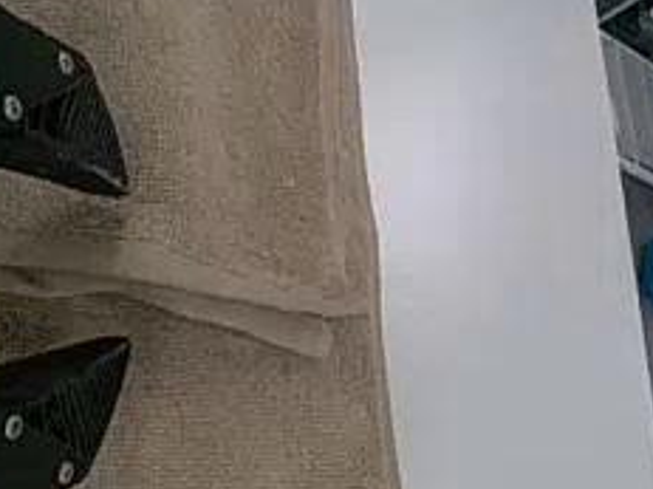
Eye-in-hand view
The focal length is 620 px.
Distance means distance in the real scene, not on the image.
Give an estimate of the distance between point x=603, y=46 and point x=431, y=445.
roughly 222.1 centimetres
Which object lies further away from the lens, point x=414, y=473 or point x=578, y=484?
point x=578, y=484
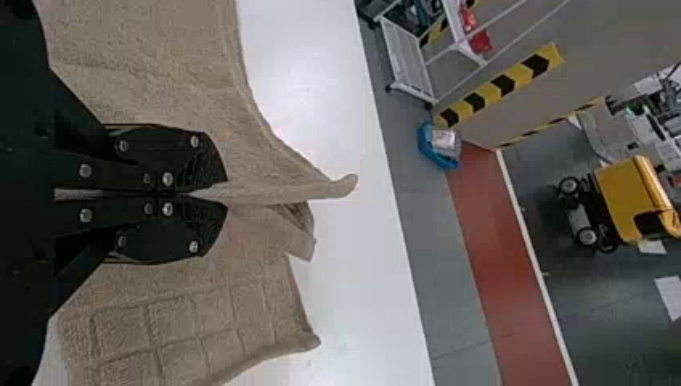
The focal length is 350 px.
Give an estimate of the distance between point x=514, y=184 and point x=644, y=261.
roughly 318.1 centimetres
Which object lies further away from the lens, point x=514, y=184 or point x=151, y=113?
point x=514, y=184
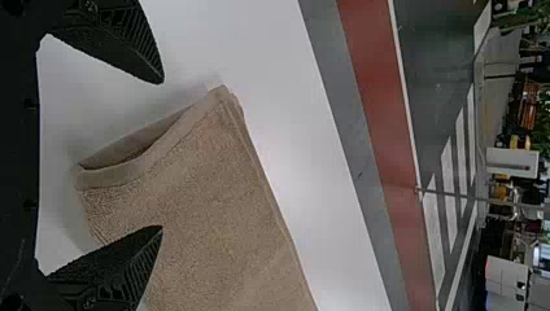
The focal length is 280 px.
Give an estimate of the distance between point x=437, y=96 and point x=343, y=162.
roughly 372.7 centimetres
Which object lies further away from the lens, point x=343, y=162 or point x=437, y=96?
point x=437, y=96
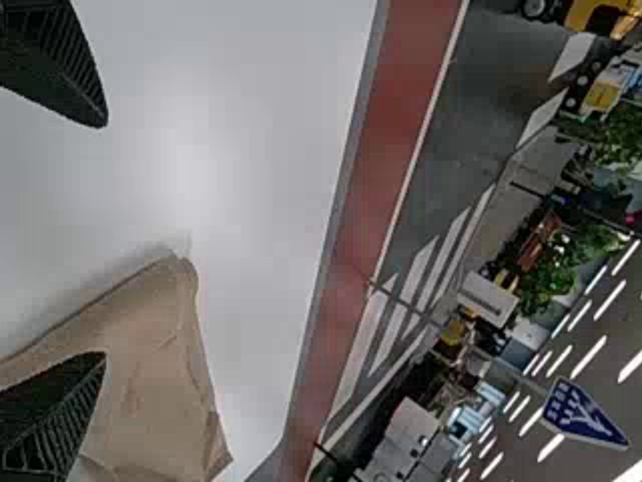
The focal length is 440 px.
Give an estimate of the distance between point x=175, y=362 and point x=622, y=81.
roughly 860.4 centimetres
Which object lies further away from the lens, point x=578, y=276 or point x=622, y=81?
point x=578, y=276
